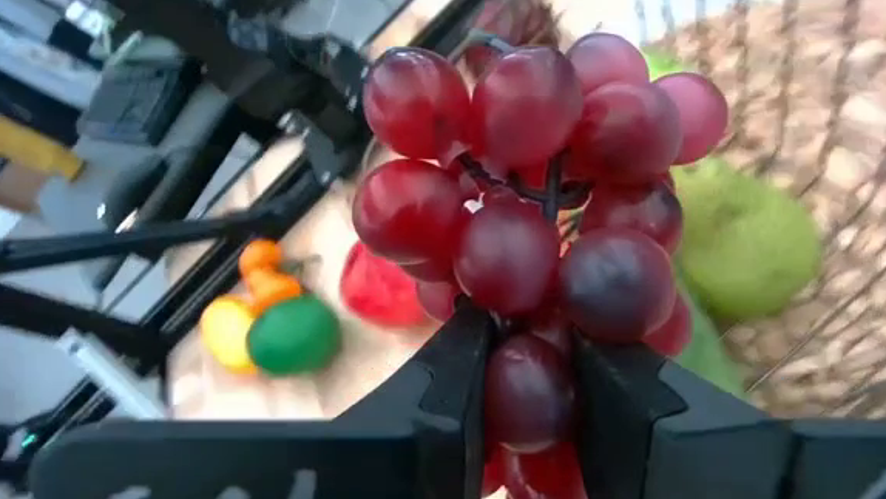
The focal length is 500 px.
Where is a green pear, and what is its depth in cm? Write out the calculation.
Location: (750, 246)
Opposite edges: (729, 166), (763, 317)
Apparent span = √((763 − 729)² + (317 − 166)²) = 155 px
True span ≈ 7.7 cm
Distance from the camera = focal length × true span / apparent span = 500 × 7.7 / 155 = 24.8 cm
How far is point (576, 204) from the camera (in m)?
0.093
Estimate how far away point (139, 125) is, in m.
0.796
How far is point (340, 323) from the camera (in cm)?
46.8
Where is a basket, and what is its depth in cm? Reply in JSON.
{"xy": [832, 42], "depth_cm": 32.0}
